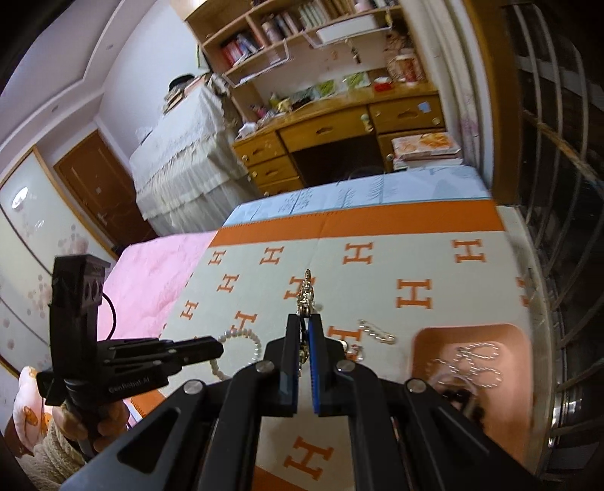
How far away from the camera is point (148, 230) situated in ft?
7.81

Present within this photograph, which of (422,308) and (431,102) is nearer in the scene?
(422,308)

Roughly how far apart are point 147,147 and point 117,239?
65.21 inches

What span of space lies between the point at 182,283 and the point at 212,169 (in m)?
0.85

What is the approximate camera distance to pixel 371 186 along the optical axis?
46.8cm

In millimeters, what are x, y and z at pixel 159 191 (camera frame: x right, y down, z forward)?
(-1251, -595, 1673)

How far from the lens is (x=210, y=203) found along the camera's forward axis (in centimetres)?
156.5

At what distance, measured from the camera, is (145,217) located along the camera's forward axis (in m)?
2.10

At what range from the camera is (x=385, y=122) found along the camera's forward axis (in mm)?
863

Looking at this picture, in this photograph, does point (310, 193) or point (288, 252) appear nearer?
point (288, 252)

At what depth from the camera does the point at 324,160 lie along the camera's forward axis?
134.0 cm

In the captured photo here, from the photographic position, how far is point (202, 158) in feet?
4.22

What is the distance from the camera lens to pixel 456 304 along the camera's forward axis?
9.15 inches

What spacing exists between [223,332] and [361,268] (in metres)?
0.25

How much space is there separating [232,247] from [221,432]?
0.51 metres

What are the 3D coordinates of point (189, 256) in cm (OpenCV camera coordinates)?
(-48.8, -1.4, 90.5)

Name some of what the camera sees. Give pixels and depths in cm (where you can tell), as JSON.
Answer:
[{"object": "tray", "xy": [427, 340], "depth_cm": 20.3}, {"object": "pearl chain", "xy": [472, 366]}, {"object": "pearl safety-pin brooch", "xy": [376, 332], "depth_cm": 26.1}, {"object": "wooden desk", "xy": [340, 136], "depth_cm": 100.2}]

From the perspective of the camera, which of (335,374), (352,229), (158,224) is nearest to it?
(335,374)
